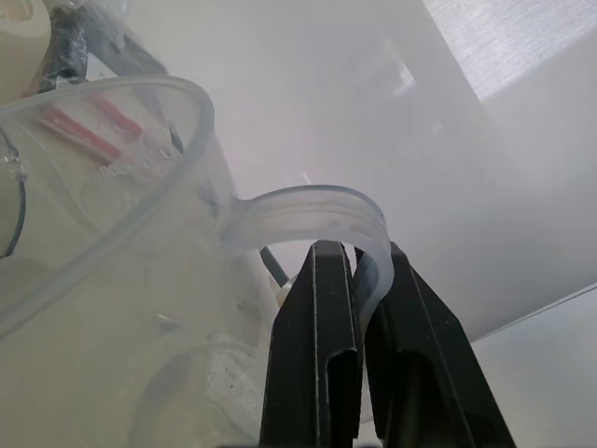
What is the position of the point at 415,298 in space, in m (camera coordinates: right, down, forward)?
(0.023, 0.014, 0.070)

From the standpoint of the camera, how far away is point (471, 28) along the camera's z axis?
17.59 inches

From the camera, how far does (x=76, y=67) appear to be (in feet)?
1.059

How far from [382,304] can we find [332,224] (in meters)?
0.019

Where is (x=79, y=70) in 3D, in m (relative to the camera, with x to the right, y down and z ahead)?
(-0.192, -0.137, 0.325)

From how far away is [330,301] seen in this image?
68 mm

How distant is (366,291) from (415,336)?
0.044 ft

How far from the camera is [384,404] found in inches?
2.68

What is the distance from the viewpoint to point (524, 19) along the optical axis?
0.431 m

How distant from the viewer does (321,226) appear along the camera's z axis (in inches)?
3.08

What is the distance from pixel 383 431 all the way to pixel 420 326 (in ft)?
0.080

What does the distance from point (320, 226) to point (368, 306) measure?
0.019 metres

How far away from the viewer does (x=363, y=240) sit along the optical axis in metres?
0.077

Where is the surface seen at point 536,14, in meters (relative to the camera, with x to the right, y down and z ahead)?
(0.282, -0.245, 0.427)

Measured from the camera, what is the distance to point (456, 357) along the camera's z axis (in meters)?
0.062

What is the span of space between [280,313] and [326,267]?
13mm

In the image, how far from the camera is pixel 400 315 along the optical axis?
0.218 feet
